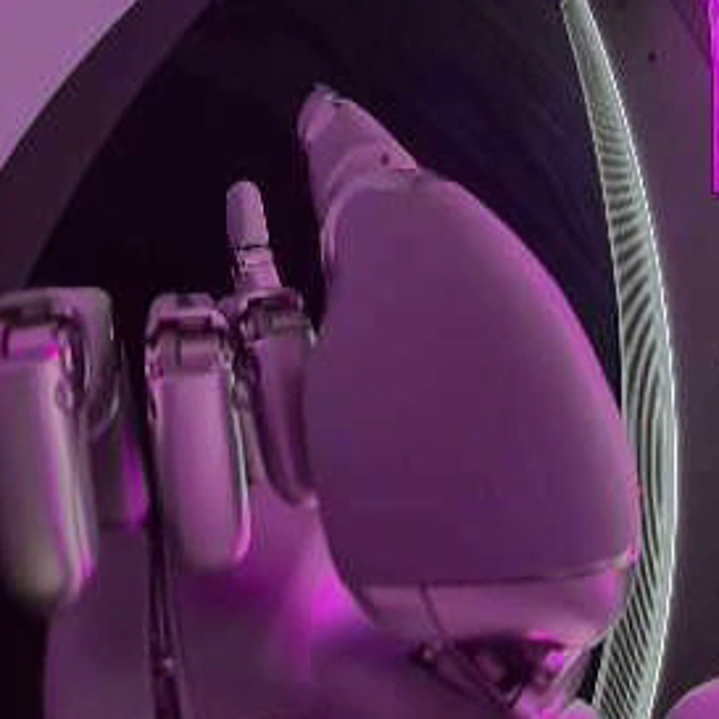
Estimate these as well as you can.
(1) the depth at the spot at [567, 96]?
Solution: roughly 1369 millimeters
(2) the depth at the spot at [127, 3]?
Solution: roughly 175 millimeters
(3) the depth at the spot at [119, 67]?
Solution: roughly 223 millimeters
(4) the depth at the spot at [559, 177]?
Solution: roughly 1162 millimeters
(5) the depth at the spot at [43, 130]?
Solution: roughly 164 millimeters
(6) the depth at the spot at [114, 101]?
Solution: roughly 246 millimeters
